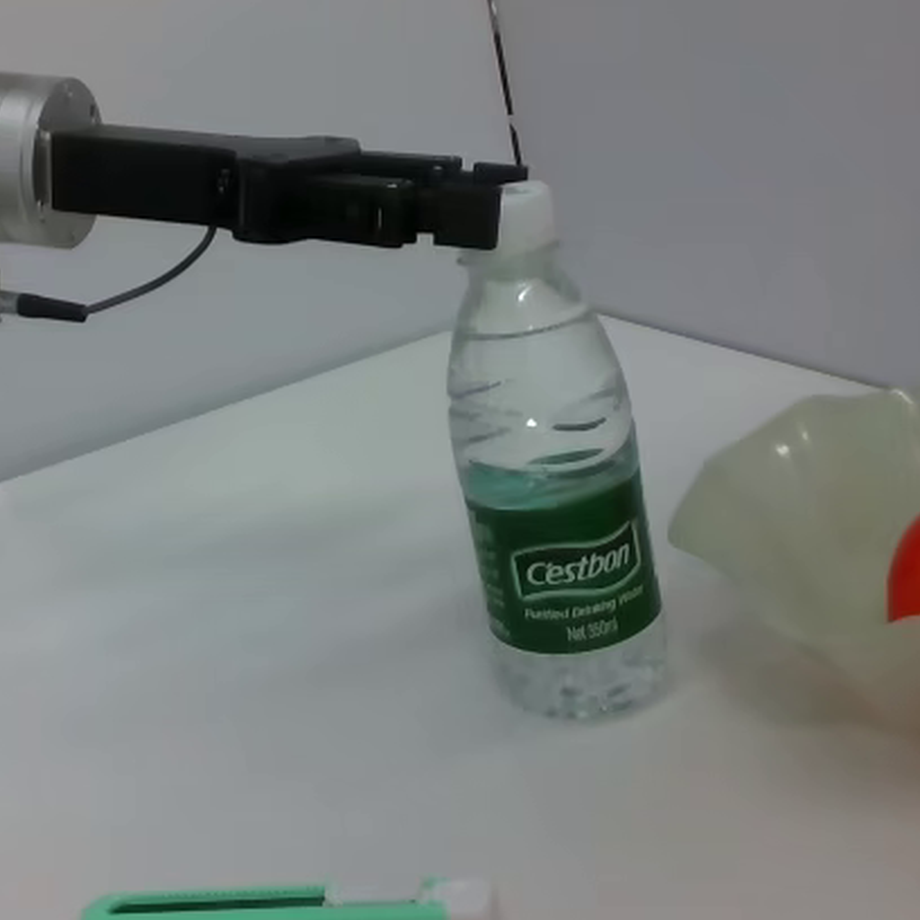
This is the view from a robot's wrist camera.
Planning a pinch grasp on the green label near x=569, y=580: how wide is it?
5.6 centimeters
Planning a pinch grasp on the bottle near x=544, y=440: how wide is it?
5.8 centimeters
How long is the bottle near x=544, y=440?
17.9 centimeters
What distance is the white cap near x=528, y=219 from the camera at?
41.8 centimeters
